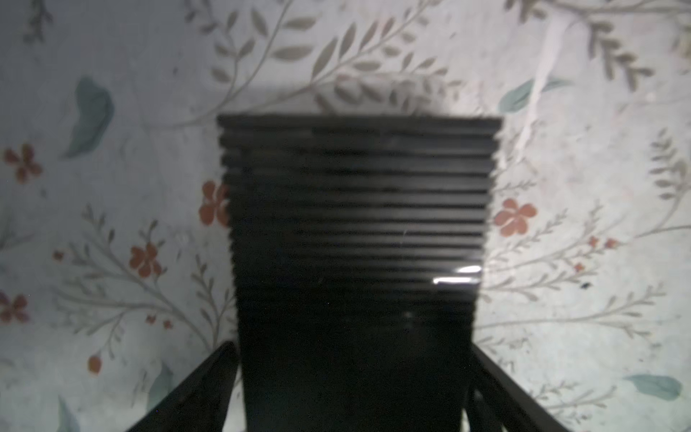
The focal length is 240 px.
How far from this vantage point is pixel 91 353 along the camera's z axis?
9.8 cm

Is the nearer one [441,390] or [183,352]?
[441,390]

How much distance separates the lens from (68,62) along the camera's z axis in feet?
0.255

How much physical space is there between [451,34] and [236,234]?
0.278 feet

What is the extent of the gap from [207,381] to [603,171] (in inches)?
5.84

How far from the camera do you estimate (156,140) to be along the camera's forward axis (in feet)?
0.269

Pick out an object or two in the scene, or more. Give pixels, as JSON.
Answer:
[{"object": "black ribbed switch box", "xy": [355, 187]}]

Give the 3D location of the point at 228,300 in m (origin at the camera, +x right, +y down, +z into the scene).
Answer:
(-0.045, 0.030, 0.093)

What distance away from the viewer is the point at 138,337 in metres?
0.096

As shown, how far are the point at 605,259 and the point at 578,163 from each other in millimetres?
36

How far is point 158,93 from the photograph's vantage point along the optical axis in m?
0.079

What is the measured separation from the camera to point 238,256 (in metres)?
0.062

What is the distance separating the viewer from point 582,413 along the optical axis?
0.103m

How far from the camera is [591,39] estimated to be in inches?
3.00

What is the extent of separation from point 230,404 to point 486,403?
9.8 cm

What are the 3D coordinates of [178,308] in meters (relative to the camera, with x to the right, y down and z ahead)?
(-0.065, 0.033, 0.094)

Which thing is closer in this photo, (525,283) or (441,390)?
(441,390)
